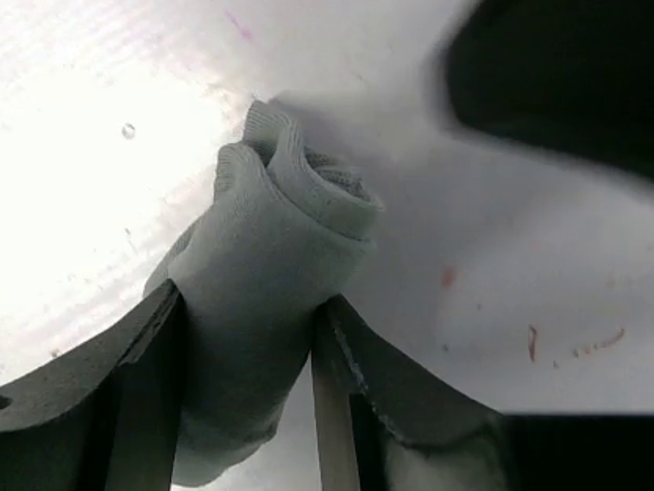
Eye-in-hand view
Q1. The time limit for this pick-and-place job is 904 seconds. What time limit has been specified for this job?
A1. 904 seconds.

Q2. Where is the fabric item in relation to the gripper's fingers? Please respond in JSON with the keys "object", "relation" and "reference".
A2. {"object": "fabric item", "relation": "between", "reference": "gripper fingers"}

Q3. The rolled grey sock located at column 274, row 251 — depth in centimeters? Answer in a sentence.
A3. The camera depth at the rolled grey sock located at column 274, row 251 is 11.8 centimetres.

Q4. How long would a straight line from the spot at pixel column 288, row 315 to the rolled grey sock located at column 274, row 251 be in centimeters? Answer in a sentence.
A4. The Euclidean distance from the spot at pixel column 288, row 315 to the rolled grey sock located at column 274, row 251 measures 1.5 centimetres.

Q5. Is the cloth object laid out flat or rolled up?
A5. Rolled up.

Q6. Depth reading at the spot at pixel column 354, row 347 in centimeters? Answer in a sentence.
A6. Relative to the camera, the spot at pixel column 354, row 347 sits at a depth of 10.3 centimetres.

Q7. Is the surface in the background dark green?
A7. No, it is whitish.

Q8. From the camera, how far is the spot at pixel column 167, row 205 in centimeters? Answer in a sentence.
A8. The z-distance from the camera to the spot at pixel column 167, row 205 is 15.1 centimetres.

